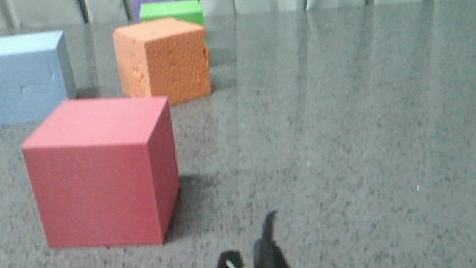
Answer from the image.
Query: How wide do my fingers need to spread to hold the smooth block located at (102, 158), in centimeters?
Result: 8.2
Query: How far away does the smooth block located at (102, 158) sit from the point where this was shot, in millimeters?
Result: 248
